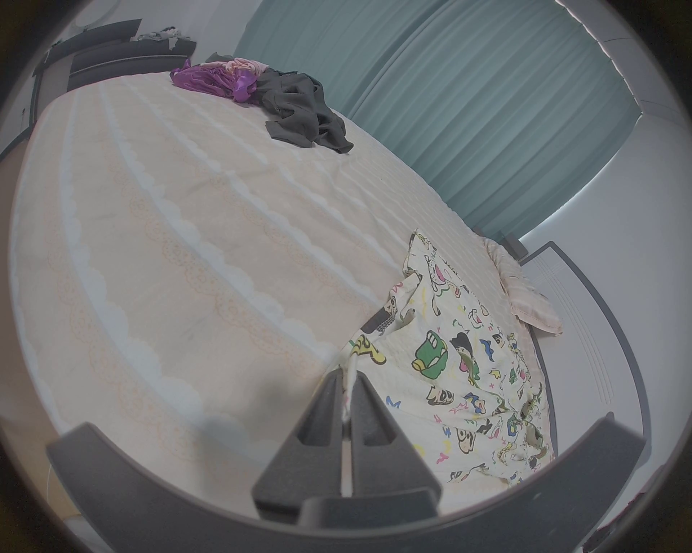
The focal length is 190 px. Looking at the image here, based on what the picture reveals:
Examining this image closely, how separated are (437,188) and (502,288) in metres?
0.981

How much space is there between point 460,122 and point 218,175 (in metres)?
1.603

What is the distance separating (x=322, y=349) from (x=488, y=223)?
70.55 inches

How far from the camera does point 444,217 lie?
27.81 inches

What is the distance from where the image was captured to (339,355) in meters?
0.134

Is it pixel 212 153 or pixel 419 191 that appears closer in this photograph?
pixel 212 153

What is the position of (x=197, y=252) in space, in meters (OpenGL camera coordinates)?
(-0.105, 0.017, -0.111)

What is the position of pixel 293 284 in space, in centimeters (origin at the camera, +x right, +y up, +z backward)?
(-4.1, -0.7, -14.6)

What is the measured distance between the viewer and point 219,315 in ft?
0.331

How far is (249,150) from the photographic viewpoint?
214mm

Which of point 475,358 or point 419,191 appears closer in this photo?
point 475,358

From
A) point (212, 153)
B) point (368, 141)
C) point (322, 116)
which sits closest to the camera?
point (212, 153)

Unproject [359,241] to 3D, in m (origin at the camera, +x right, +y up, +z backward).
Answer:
(0.018, 0.043, -0.230)

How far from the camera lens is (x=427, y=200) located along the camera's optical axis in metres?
0.704

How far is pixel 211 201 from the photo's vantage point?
138 mm

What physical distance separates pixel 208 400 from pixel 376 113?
1.705 meters

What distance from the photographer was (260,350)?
0.105 metres

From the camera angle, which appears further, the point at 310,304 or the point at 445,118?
the point at 445,118

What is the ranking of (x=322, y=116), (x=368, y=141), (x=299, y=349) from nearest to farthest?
(x=299, y=349) < (x=322, y=116) < (x=368, y=141)

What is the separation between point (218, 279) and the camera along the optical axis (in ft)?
0.366

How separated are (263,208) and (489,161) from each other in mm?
1652

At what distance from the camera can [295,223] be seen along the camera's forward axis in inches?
7.27
